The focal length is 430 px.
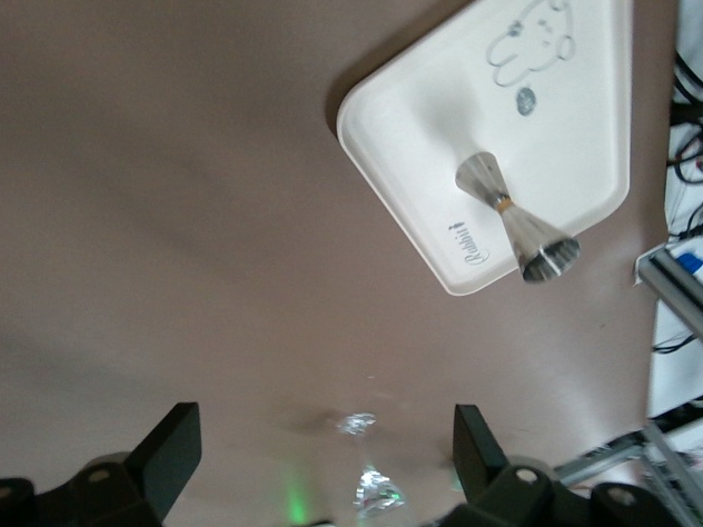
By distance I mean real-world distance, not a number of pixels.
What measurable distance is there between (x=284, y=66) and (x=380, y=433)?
2.304 feet

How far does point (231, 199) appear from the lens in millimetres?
334

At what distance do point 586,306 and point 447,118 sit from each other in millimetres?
474

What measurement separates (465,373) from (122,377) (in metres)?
0.510

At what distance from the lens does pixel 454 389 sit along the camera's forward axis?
2.482ft

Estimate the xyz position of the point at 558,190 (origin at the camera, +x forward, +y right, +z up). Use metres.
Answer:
(0.435, 0.211, 0.074)

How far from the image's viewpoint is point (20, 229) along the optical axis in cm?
30.1

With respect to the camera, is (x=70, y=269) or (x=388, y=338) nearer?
(x=70, y=269)

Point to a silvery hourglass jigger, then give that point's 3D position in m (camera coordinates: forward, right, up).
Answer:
[515,217], at (0.330, 0.126, 0.035)

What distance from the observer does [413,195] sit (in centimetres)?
38.2

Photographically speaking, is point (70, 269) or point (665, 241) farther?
point (665, 241)

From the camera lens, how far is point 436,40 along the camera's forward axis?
0.286 m

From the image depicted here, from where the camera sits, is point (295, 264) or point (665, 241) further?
point (665, 241)

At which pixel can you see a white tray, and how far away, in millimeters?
[413,118], 325 millimeters

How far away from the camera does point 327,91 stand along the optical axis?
0.292m

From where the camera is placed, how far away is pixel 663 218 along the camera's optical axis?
52.6cm

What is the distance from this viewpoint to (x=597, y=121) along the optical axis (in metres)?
0.380

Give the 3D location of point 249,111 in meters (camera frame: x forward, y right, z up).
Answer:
(0.287, -0.068, 0.101)

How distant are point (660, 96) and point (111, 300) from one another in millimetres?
517
